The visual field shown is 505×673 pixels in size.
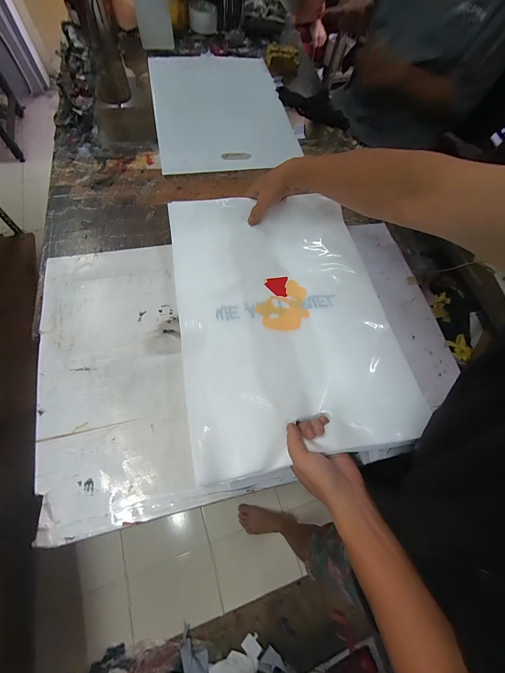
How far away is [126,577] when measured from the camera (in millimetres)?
941

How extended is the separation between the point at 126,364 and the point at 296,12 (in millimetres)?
2214

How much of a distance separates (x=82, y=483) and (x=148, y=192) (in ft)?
1.867

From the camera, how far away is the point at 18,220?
138.9 centimetres

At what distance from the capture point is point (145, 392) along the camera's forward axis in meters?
0.426

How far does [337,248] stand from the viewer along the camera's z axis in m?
0.540

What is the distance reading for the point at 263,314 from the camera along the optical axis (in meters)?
0.476

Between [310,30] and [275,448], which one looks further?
[310,30]

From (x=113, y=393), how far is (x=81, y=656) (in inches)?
42.70

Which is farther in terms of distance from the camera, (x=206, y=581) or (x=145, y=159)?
(x=206, y=581)

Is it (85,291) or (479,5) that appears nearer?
(85,291)

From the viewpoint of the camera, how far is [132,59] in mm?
857

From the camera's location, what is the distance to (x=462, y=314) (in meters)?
1.299

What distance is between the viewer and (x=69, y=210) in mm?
556

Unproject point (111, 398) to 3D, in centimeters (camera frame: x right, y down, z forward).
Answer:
(-21.9, 9.7, 41.9)

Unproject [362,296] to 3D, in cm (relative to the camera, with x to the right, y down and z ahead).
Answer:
(20.7, -7.5, 51.0)

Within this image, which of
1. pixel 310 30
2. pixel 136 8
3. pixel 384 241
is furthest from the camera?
pixel 310 30

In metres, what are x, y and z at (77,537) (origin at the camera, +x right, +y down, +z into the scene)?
(-0.229, 0.264, 0.354)

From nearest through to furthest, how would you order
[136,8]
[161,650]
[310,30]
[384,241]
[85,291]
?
[85,291] → [384,241] → [136,8] → [161,650] → [310,30]

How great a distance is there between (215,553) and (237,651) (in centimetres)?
27.6

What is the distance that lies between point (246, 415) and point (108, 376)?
23.0cm

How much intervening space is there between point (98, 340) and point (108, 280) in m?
0.118

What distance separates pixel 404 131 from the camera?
852mm
